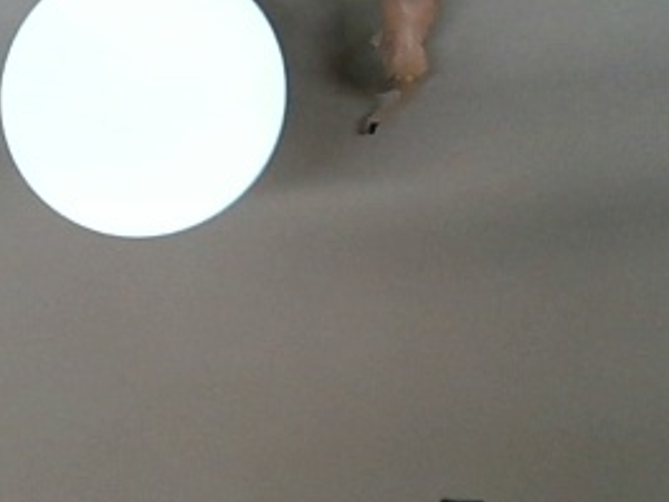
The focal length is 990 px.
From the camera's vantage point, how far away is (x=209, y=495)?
2.221ft

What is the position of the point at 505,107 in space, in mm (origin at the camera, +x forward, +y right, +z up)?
(627, 105, 90)

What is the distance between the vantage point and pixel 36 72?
0.385m

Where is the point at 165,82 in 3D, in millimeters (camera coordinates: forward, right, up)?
(385, -68, 67)

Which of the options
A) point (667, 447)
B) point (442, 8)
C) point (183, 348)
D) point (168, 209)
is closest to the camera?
point (168, 209)

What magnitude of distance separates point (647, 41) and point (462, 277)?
0.607 feet

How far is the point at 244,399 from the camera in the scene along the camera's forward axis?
66.1 centimetres

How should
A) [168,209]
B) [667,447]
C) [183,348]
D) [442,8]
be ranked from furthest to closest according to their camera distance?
[667,447], [183,348], [442,8], [168,209]

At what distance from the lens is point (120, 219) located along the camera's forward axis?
38.4 cm

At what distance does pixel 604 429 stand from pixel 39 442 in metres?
0.379

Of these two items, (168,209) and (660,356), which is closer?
(168,209)

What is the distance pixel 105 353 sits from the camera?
644mm

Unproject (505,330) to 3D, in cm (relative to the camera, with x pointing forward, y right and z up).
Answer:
(66.4, 10.9, -5.1)

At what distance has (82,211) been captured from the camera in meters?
0.384

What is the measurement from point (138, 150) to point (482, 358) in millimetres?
349

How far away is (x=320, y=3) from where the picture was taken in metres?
0.600

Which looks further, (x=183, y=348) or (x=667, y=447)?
(x=667, y=447)

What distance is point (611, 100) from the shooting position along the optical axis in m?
0.632

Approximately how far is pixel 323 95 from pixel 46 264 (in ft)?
0.687

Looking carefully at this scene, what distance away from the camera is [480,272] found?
65.2 cm

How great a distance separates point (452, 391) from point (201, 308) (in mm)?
175

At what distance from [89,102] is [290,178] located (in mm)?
252
